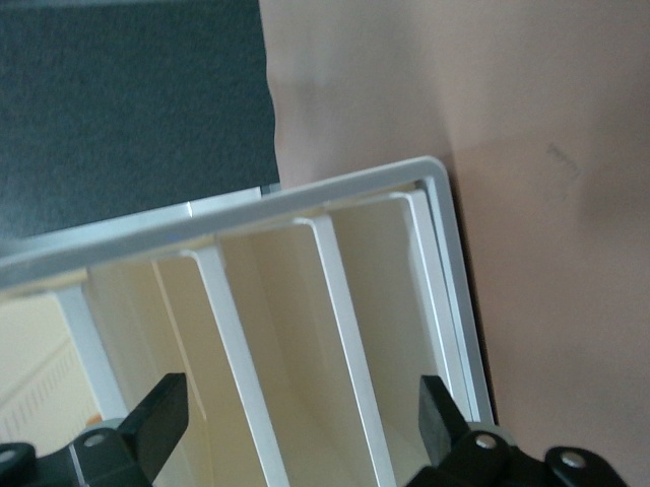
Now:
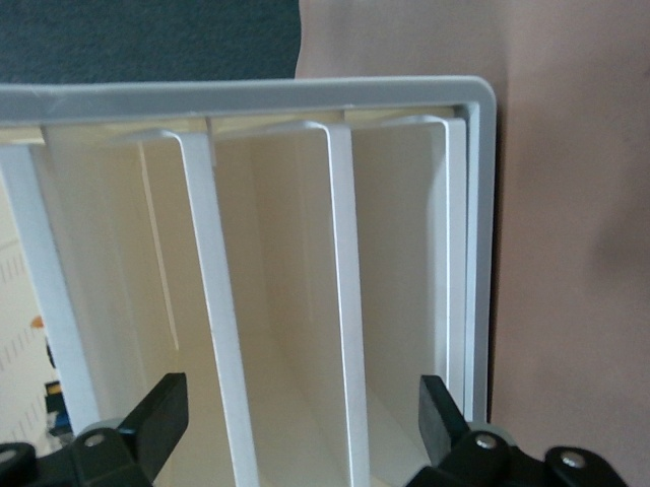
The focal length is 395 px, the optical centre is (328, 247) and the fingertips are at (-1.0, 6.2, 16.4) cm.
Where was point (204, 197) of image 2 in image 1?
[220, 293]
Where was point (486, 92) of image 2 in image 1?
[437, 167]
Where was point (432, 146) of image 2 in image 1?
[402, 212]
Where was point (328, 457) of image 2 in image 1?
out of view
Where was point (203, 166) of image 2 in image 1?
[217, 271]
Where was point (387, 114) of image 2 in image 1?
[359, 197]
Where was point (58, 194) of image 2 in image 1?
[103, 315]
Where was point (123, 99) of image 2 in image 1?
[148, 238]
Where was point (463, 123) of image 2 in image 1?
[423, 193]
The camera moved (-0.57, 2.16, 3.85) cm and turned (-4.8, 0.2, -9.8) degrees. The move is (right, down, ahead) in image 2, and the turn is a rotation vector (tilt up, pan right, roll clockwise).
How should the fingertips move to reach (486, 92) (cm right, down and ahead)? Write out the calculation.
In image 1: (437, 167)
Lens distortion: small
With the camera's turn undone = (437, 167) rotated by (4.8, -0.2, 9.8) degrees = (453, 152)
Disparity in y = 152 - 92 = 60 px
Pixels from centre = 152 - 247 = -95 px
Depth = (focal length × move down - pixels from centre × move ahead) / disparity = (395 × 2.16 - (-95) × 3.85) / 60 = (853.2 - (-365.75)) / 60 = 1218.95 / 60 = 20.3 cm
Right of the camera ≈ 8.2 cm
Down from the camera ≈ -8.1 cm
From the fingertips = (right, down, depth) - fingertips = (8.2, -8.1, 20.3) - (-1.0, 6.2, 16.4) = (9.2, -14.3, 3.9) cm
Between the fingers? no
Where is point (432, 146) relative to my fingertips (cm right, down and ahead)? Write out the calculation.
In image 1: (402, 212)
Lens distortion: small
With the camera's turn undone = (402, 212) rotated by (4.8, -0.2, 9.8) degrees = (409, 192)
Disparity in y = 192 - 146 = 46 px
Pixels from centre = 192 - 247 = -55 px
Depth = (focal length × move down - pixels from centre × move ahead) / disparity = (395 × 2.16 - (-55) × 3.85) / 46 = (853.2 - (-211.75)) / 46 = 1064.95 / 46 = 23.2 cm
Right of the camera = (x - centre x) × depth / focal length = (432 - 328) × 23.2 / 395 = 6.1 cm
Down from the camera = (y - centre y) × depth / focal length = (146 - 247) × 23.2 / 395 = -5.9 cm
From the fingertips = (right, down, depth) - fingertips = (6.1, -5.9, 23.2) - (-1.0, 6.2, 16.4) = (7.1, -12.1, 6.8) cm
Between the fingers? no
